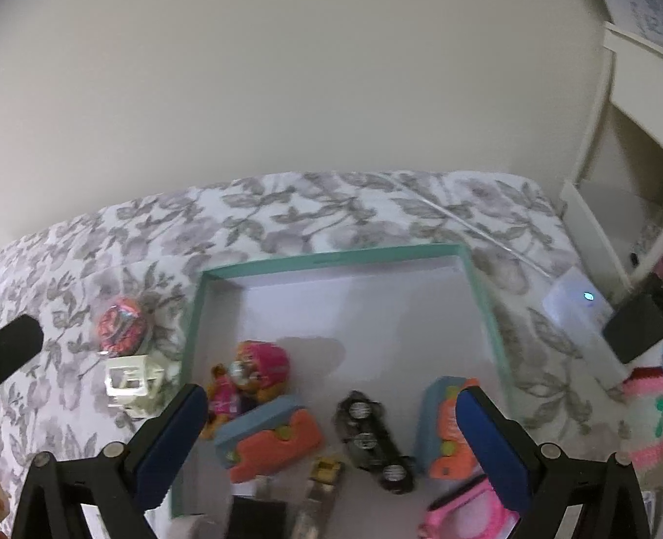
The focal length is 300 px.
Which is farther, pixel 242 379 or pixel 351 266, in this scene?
pixel 351 266

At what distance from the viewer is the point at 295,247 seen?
29.8 cm

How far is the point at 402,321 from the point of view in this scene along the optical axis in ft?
0.767

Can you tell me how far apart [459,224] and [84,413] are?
1.448 feet

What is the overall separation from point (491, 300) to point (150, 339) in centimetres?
31.9

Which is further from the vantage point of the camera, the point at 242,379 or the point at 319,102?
the point at 319,102

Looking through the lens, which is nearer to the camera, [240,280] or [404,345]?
[404,345]

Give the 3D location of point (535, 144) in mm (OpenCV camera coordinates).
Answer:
(287, -185, 329)

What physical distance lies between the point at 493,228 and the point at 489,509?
0.897 ft

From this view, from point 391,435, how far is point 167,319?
0.742ft

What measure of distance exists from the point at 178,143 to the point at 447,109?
0.362m

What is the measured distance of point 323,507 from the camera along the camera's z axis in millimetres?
137

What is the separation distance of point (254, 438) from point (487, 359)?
17.5 cm

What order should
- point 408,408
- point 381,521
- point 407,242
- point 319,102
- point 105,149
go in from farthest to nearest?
point 105,149 → point 319,102 → point 407,242 → point 408,408 → point 381,521

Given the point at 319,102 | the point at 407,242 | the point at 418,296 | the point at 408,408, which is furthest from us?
the point at 319,102

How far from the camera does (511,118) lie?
0.311 meters

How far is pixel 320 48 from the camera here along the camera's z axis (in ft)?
0.912

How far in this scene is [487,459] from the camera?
72 mm

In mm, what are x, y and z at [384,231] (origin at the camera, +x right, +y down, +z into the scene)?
(53, -39, 302)

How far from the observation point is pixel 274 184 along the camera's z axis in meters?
0.372

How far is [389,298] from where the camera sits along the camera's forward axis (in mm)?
248

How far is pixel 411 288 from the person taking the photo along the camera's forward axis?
0.826 ft

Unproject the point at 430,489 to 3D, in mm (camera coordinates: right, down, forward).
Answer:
(66, 143, 151)
